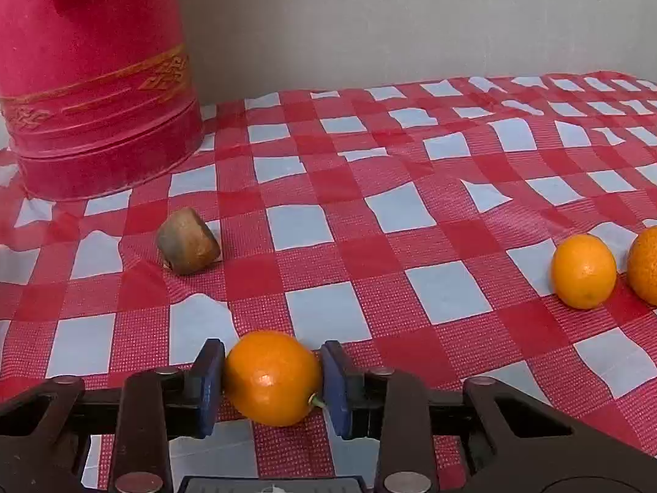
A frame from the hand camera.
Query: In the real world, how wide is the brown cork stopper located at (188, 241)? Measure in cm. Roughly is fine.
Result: Just about 3 centimeters.
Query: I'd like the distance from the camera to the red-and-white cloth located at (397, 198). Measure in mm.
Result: 251 millimeters, roughly.
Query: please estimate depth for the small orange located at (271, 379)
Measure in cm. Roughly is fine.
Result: I'd estimate 13 centimeters.
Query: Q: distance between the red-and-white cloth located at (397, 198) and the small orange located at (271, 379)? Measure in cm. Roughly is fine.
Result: That's roughly 15 centimeters.
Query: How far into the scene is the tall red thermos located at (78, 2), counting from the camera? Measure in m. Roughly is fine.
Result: It's roughly 0.22 meters from the lens.
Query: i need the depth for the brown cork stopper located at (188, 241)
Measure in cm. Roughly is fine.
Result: 20 centimeters from the camera.
